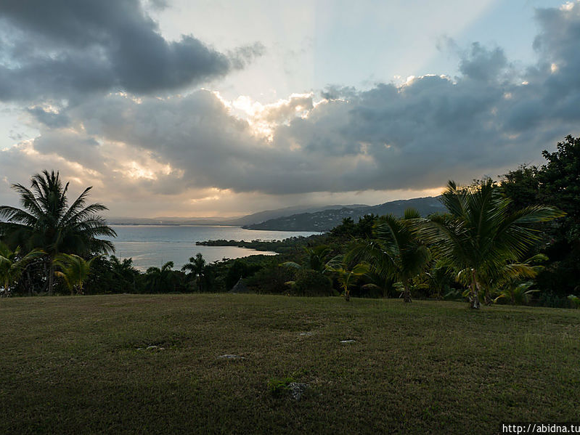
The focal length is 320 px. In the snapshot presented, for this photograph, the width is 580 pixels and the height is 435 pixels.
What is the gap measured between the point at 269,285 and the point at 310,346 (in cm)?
1301

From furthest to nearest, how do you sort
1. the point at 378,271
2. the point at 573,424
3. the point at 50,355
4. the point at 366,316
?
the point at 378,271
the point at 366,316
the point at 50,355
the point at 573,424

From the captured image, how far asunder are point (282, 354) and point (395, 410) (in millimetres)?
1876

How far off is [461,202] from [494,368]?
528 cm

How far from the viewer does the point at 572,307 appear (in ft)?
37.4

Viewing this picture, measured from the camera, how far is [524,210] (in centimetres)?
771

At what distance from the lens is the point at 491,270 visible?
27.1ft

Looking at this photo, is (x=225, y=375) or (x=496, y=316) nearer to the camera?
(x=225, y=375)

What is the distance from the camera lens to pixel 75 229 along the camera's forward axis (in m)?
16.5

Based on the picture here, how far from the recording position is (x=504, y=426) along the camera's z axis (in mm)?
2726

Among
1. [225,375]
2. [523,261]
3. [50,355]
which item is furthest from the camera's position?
[523,261]

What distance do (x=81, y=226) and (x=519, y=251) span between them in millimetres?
18604

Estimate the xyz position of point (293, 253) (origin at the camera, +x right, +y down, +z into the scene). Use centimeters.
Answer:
(40, 366, 3193)

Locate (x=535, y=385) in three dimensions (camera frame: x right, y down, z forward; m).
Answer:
(2.68, 1.84, 3.42)

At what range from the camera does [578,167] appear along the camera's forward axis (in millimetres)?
17653

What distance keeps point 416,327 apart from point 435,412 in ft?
10.8

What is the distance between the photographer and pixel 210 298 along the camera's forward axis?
10.4 m

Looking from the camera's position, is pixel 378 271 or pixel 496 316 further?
pixel 378 271

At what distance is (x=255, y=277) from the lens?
18545 mm

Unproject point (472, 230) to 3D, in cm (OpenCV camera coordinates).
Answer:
(463, 34, 796)

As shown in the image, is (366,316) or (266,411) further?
(366,316)

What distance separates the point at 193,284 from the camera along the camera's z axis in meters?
27.0

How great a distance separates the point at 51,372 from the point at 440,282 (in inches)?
492
